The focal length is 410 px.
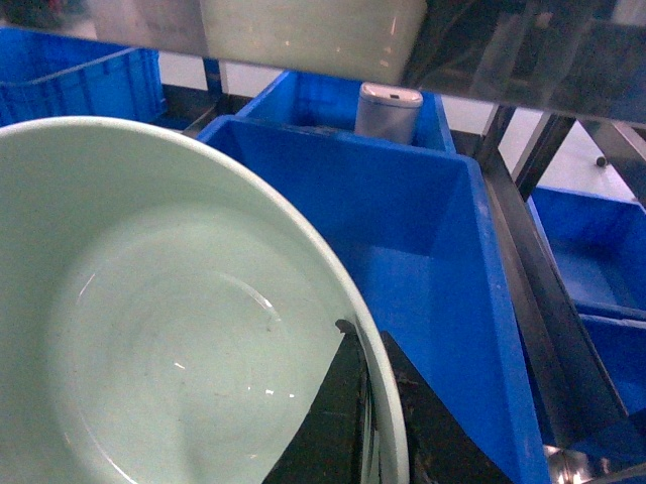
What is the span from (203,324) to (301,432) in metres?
0.059

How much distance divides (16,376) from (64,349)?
0.042 feet

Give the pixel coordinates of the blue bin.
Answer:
(424, 253)

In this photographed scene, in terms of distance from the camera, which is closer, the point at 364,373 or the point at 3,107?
the point at 364,373

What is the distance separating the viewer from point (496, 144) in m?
0.923

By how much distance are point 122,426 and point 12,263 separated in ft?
0.177

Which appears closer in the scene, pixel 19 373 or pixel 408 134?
pixel 19 373

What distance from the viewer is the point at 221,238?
0.106 meters

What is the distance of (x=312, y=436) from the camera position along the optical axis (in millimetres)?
66

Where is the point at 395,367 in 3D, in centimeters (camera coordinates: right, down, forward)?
(1.3, 2.4, 8.4)

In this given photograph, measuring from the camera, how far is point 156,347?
0.384ft

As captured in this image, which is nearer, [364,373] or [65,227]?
[364,373]

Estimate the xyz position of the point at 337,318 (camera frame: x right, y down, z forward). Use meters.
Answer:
(0.001, 0.015, 0.088)

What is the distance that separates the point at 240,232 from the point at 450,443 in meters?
0.065

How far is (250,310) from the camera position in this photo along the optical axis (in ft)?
0.363

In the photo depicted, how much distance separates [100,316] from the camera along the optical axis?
114 millimetres

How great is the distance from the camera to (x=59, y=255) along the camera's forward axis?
0.361 ft

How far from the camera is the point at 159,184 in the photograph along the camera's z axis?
93 mm
